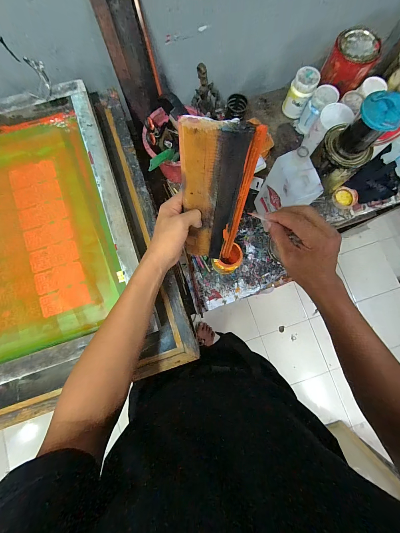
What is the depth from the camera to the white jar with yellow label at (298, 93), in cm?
62.0
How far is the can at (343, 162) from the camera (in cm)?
55.3
